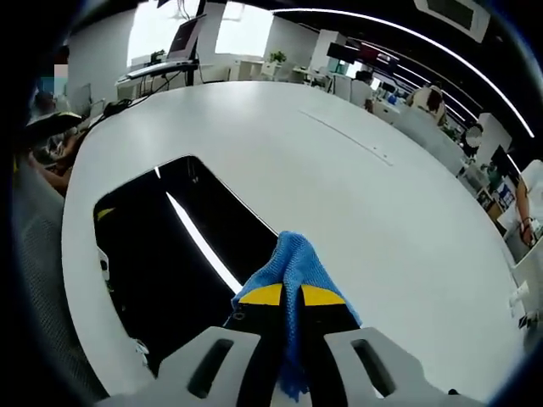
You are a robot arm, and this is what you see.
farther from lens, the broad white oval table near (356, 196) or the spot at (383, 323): broad white oval table near (356, 196)
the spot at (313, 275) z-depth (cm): 11
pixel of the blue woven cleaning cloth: (293, 264)
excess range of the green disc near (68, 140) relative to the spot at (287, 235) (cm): No green disc in this image.
